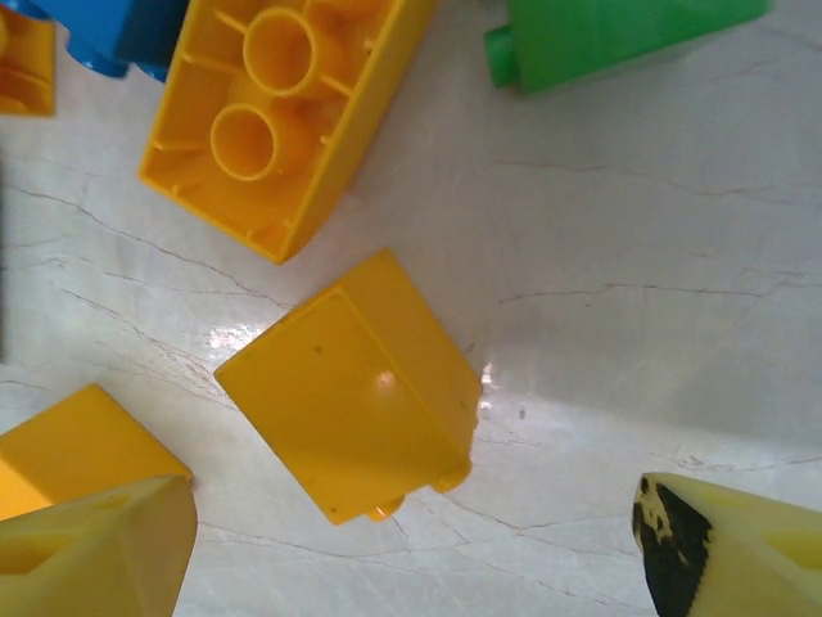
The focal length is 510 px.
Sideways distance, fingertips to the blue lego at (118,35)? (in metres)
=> From here, 0.045 m left.
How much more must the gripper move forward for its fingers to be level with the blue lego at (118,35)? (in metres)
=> Roughly 0.018 m.
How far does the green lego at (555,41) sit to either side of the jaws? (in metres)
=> Estimate: 0.020 m right.
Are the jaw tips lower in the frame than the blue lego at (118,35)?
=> Yes.
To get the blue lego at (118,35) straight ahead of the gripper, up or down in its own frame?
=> Shift up.
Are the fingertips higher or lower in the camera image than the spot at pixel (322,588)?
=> The fingertips are higher in the camera image.
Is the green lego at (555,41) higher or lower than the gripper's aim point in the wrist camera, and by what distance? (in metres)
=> About 0.075 m up.
